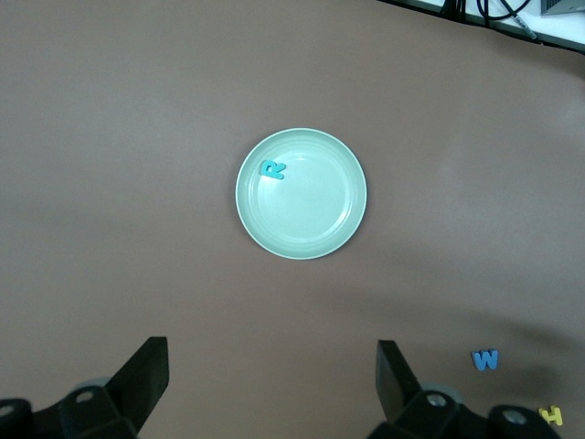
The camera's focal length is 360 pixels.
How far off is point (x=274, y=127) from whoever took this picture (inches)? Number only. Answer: 22.0
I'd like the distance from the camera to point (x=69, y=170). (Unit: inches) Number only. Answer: 22.3
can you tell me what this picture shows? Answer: a mint green plate with a blue letter on it sits on a brownish surface, with two more colorful letters near the bottom right and dark gripper parts at the bottom edge.
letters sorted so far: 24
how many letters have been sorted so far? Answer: 24 letters have been sorted so far.
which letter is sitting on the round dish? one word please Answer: r
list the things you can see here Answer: plate, three toy letters, black gripper parts, dark cables
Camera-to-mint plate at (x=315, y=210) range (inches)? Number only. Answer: 22.1
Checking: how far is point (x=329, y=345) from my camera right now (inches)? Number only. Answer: 23.0
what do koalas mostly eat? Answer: eucalyptus leaves
